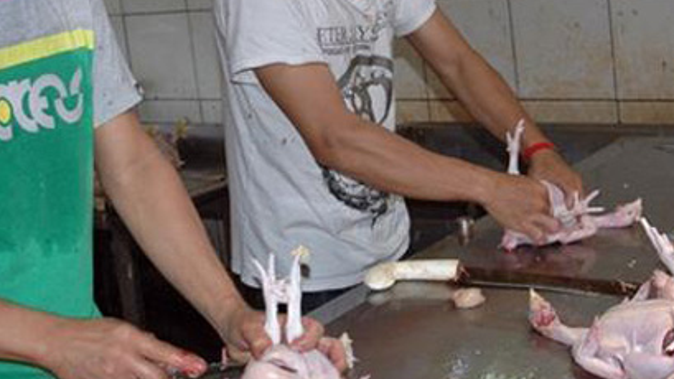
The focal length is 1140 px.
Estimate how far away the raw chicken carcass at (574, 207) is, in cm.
213.5
